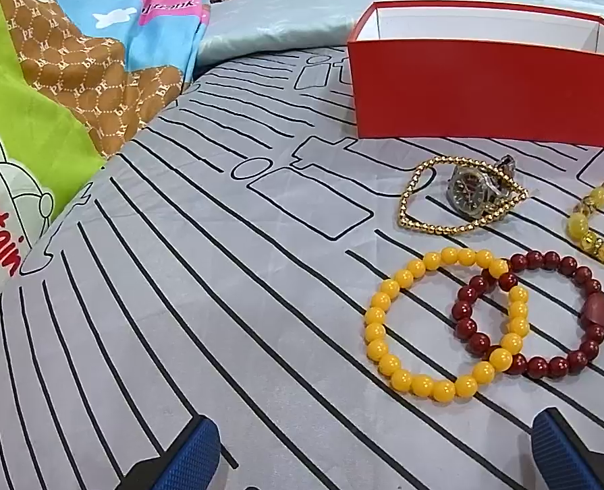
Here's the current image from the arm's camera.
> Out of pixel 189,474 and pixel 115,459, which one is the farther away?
Pixel 115,459
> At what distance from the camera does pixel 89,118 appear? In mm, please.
395 millimeters
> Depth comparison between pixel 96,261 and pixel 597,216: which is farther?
Pixel 96,261
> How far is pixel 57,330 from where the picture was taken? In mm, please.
185 millimeters
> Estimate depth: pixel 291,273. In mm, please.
180 millimeters
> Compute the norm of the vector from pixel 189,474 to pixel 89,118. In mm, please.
413 millimeters
